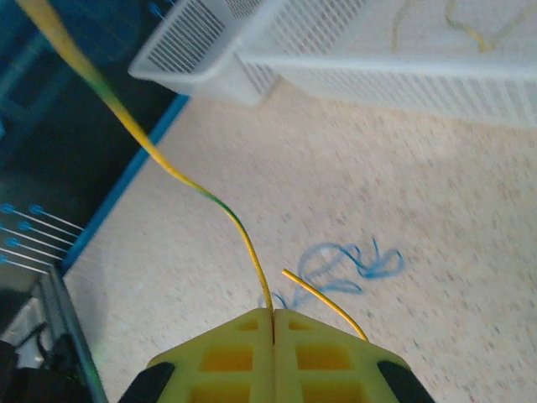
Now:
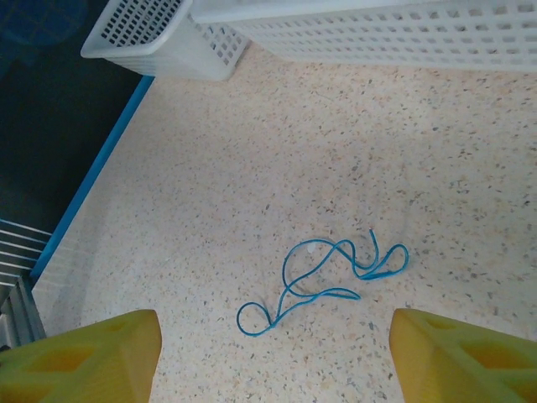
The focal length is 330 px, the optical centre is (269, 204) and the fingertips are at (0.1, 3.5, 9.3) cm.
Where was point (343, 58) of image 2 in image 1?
[359, 99]
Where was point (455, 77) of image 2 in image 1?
[448, 123]
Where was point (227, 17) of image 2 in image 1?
[272, 61]
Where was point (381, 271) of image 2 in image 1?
[380, 272]
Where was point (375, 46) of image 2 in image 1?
[386, 94]
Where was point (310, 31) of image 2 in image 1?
[335, 78]
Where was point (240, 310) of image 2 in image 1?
[260, 299]
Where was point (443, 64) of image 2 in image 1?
[440, 112]
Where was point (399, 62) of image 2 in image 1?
[405, 107]
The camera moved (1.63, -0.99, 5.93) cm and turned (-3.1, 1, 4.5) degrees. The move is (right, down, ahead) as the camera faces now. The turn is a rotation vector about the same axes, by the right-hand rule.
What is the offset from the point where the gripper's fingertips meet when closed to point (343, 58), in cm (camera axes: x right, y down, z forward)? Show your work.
Match in image 1: (359, 99)
Lens distortion: small
With the camera's turn undone = (359, 99) rotated by (3.1, -1, -4.5) degrees = (345, 73)
Disparity in y = 73 - 58 = 15 px
Pixels from centre = 73 - 204 = -131 px
Depth = (focal length * move down - pixels from centre * move ahead) / disparity = (330 * (-0.99) - (-131) * 5.93) / 15 = (-326.7 - (-776.83)) / 15 = 450.13 / 15 = 30.0 cm
Right of the camera = (x - centre x) * depth / focal length = (343 - 269) * 30.0 / 330 = 6.7 cm
Down from the camera = (y - centre y) * depth / focal length = (58 - 204) * 30.0 / 330 = -13.3 cm
Offset = (right, down, depth) - fingertips = (6.7, -13.3, 30.0) - (0.1, 3.5, 9.3) = (6.6, -16.8, 20.7) cm
Between the fingers? no
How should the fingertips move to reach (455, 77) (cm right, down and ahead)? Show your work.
Match in image 1: (448, 123)
Lens distortion: small
With the camera's turn undone = (448, 123) rotated by (3.1, -1, -4.5) degrees = (436, 91)
Disparity in x = 436 - 455 = -19 px
Pixels from centre = 436 - 269 = 167 px
Depth = (focal length * move right - pixels from centre * move ahead) / disparity = (330 * 1.63 - 167 * 5.93) / (-19) = (537.9 - 990.31) / (-19) = -452.41 / (-19) = 23.8 cm
Right of the camera ~ 13.6 cm
Down from the camera ~ -9.3 cm
Offset = (right, down, depth) - fingertips = (13.6, -9.3, 23.8) - (0.1, 3.5, 9.3) = (13.5, -12.8, 14.5) cm
Between the fingers? no
